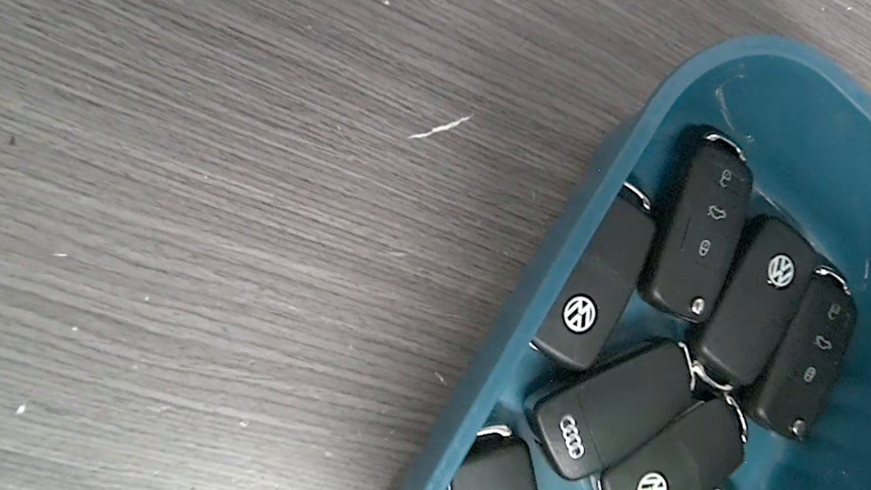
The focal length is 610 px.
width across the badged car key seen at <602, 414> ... 31 mm
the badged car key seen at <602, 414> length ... 64 mm
